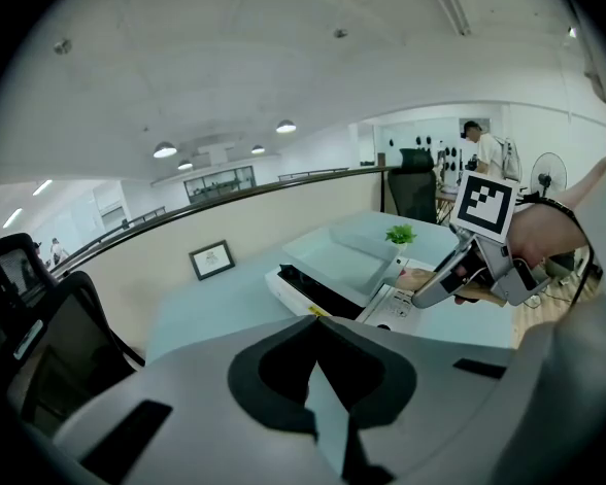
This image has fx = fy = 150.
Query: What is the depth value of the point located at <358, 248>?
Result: 0.36 meters
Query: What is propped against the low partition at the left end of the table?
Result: It is a small picture in a dark frame.
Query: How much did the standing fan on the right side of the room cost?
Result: The photo can't show what the fan cost, so I can't tell.
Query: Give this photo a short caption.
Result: Hand-held gripper at an office table
